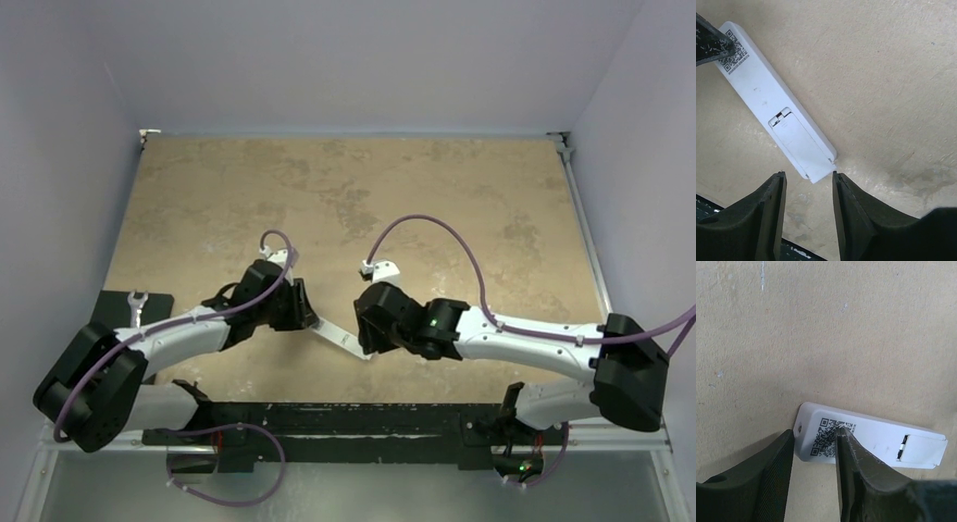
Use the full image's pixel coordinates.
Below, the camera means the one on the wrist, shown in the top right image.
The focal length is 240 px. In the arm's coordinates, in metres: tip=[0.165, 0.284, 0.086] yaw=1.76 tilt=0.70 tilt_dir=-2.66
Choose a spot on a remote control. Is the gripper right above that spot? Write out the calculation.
Remote control: pixel (778, 114)
Where the gripper would land: (825, 155)
Error right in the image ≈ -0.039 m
Error up in the image ≈ 0.034 m
Image right, in the arm's axes = (cos(yaw), sin(yaw)) = (cos(1.76), sin(1.76)) = (-0.188, 0.982)
Image up, in the arm's axes = (-sin(yaw), cos(yaw)) = (-0.982, -0.188)
Move = error right × image right + error up × image up = -0.039 × (-0.188, 0.982) + 0.034 × (-0.982, -0.188) = (-0.026, -0.045) m
Target = tip + move = (0.165, 0.284) + (-0.026, -0.045) = (0.139, 0.239) m
Distance to move = √((-0.026)² + (-0.045)²) = 0.052 m
Lined up (within 0.02 m)? 0.052 ≥ 0.02, so no
